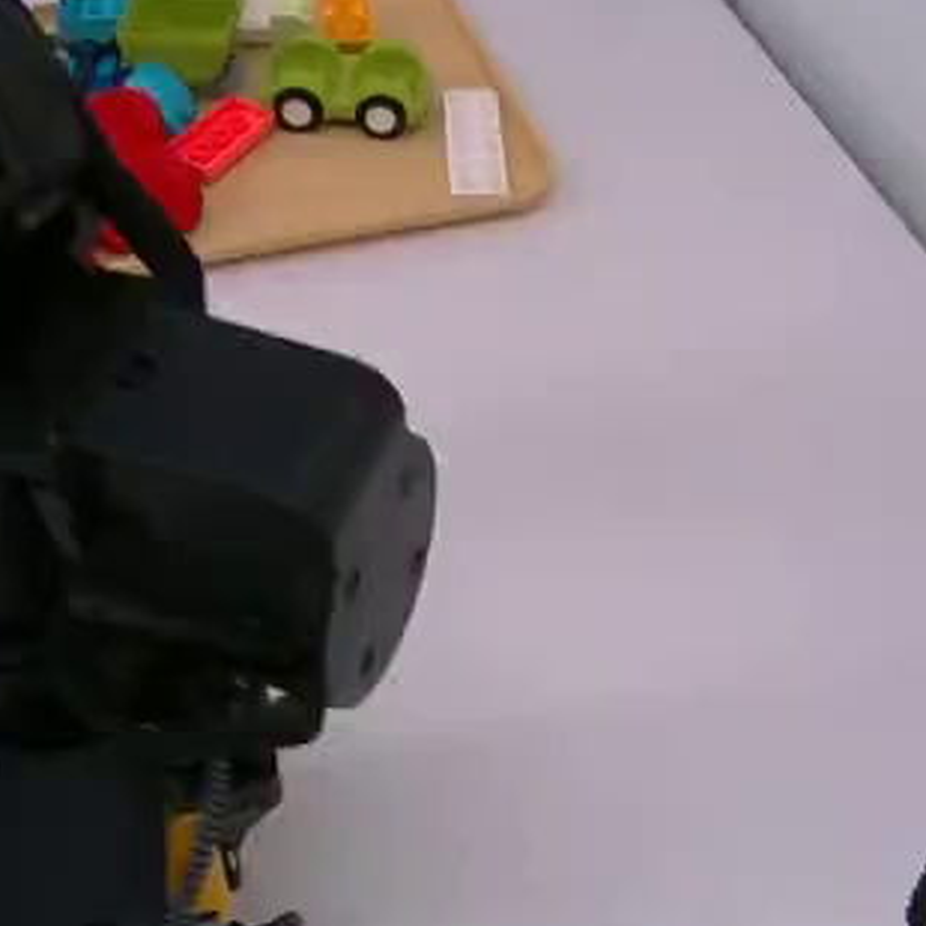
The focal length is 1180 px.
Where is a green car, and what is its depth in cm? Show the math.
Pixel: (377, 88)
Edge pixels: (273, 79), (431, 94)
Size in pixels = √((431 − 273)² + (94 − 79)²) = 159 px
Physical size ≈ 9.0 cm
Depth = focal length × physical size ÷ size in pixels = 1180 × 9.0 ÷ 159 = 66.8 cm
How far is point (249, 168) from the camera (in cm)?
65.5
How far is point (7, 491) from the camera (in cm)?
22.7
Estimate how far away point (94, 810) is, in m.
0.283
